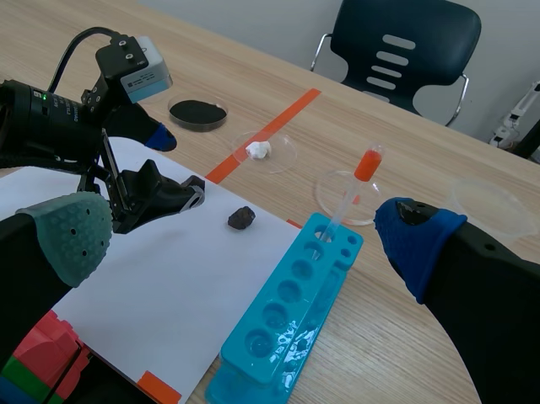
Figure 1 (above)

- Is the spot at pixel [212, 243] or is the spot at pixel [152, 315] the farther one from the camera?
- The spot at pixel [212, 243].
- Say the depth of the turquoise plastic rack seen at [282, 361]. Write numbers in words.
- Twenty-one centimetres.
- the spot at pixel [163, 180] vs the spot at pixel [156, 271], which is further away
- The spot at pixel [156, 271].
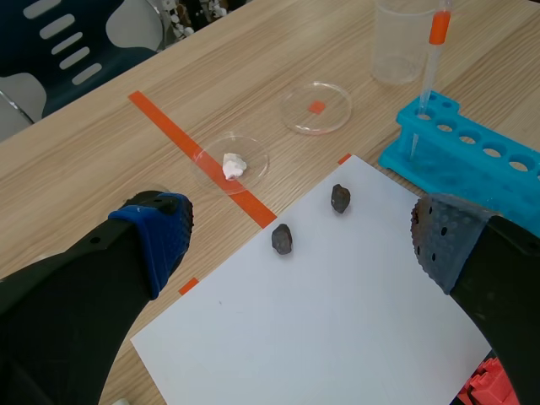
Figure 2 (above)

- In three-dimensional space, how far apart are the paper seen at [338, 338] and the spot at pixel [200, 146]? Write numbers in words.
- Twenty-eight centimetres.
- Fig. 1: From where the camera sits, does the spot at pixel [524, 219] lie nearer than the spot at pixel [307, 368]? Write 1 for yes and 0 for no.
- 0
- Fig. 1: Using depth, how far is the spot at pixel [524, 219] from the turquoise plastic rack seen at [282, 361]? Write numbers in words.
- Forty-three centimetres.
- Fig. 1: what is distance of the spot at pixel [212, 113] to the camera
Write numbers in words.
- Fifty centimetres.
